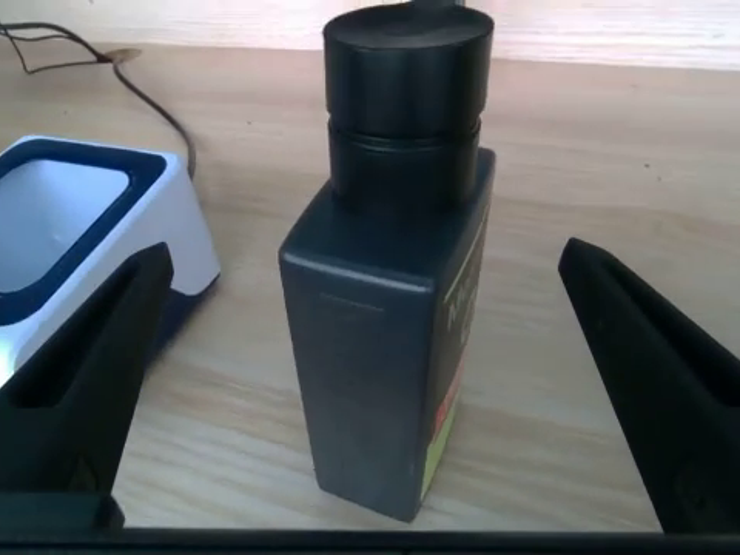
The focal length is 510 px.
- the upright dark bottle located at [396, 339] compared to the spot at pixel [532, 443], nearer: the upright dark bottle located at [396, 339]
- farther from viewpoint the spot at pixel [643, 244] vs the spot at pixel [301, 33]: the spot at pixel [301, 33]
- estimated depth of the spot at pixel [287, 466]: 7.2 inches
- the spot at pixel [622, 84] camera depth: 15.7 inches
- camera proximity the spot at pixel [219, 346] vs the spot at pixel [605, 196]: the spot at pixel [219, 346]
